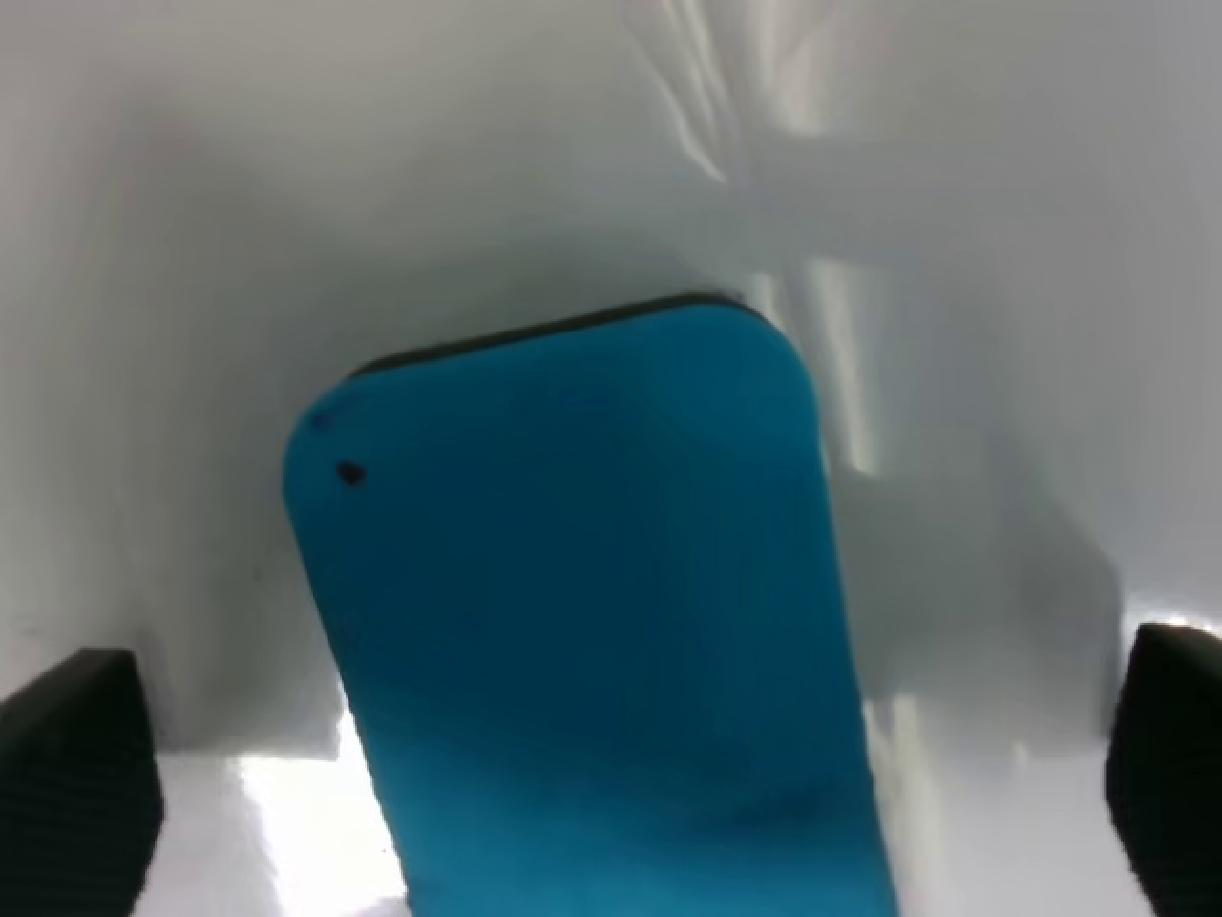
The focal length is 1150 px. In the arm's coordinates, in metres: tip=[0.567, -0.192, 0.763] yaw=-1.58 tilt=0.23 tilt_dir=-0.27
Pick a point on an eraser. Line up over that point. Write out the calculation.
Eraser: at (575, 612)
Going straight down, the gripper lands at: (651, 760)
Gap right in the picture ≈ -0.008 m
Gap up in the picture ≈ 0.018 m
Picture right, in the arm's axes = (cos(yaw), sin(yaw)) = (cos(-1.58), sin(-1.58)) = (-0.009, -1.000)
Picture up, in the arm's axes = (-sin(yaw), cos(yaw)) = (1.000, -0.009)
Move = gap right × picture right + gap up × picture up = -0.008 × (-0.009, -1.000) + 0.018 × (1.000, -0.009) = (0.018, 0.008) m
Goal = tip + move = (0.567, -0.192) + (0.018, 0.008) = (0.585, -0.184) m
Length of the move = √(0.018² + 0.008²) = 0.01970 m
Lined up to begin with (within 0.02 m)? 0.01970 < 0.02, so yes
